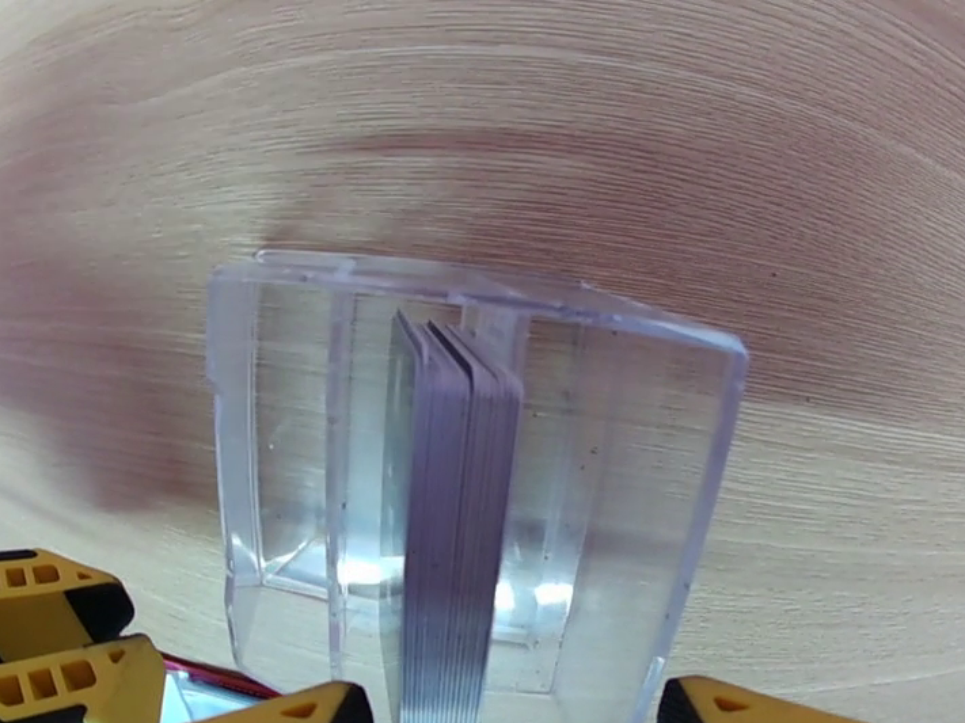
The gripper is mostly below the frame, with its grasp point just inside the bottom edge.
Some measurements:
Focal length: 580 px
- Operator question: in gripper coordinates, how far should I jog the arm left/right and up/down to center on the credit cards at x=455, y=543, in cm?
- Left 1.0 centimeters, up 3.0 centimeters
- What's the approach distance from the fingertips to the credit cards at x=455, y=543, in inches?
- About 0.4 inches
